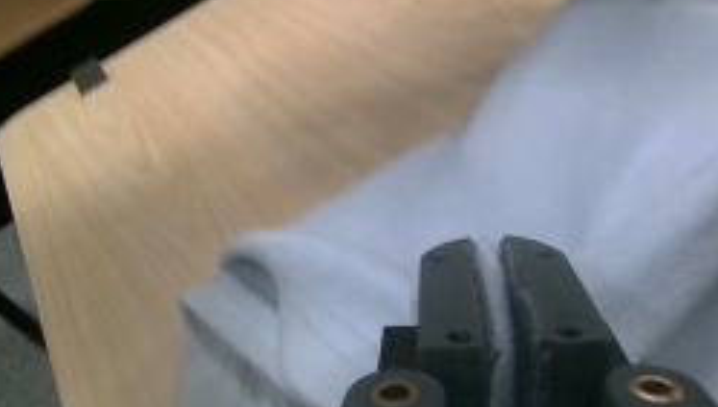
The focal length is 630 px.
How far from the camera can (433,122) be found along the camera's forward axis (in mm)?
277

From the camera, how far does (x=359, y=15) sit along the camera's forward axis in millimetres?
376

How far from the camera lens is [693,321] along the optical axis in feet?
0.441

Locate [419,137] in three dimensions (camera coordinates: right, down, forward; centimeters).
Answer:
(2.7, -2.8, 27.3)

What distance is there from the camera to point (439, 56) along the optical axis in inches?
12.35

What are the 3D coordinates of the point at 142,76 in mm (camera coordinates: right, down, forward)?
(-137, -80, 427)

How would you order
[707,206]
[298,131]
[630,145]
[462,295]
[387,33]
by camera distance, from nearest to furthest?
[462,295] < [707,206] < [630,145] < [298,131] < [387,33]

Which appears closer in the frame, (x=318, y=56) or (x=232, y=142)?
(x=232, y=142)

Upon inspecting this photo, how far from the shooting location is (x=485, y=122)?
21.6 cm

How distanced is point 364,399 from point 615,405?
1.10 inches

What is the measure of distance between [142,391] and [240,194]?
0.098 meters

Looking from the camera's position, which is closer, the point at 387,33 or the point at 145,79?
the point at 387,33

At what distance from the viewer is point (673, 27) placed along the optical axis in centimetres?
21.5

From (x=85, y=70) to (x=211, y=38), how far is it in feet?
0.343

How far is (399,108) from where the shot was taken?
29.4cm

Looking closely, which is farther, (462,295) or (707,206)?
(707,206)

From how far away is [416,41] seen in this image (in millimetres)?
331

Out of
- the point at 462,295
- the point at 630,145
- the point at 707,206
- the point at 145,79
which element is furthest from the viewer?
the point at 145,79

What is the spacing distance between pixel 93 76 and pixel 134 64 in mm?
32

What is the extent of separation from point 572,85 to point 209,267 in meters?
0.157

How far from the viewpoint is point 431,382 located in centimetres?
7.1

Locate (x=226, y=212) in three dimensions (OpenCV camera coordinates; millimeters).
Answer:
(-57, 4, 284)
